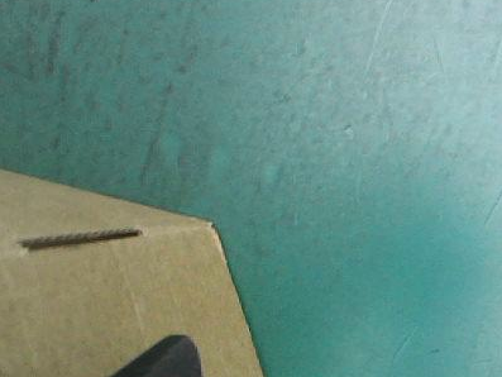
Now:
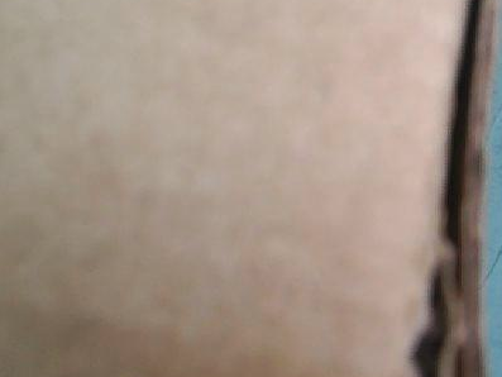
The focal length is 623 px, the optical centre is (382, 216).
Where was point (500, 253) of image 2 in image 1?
out of view
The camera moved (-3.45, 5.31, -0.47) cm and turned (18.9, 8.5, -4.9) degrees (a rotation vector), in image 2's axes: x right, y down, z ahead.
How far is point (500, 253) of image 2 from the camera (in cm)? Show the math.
Same point in image 1: out of view, so can't triangulate
Depth by eye ≈ 25.5 cm
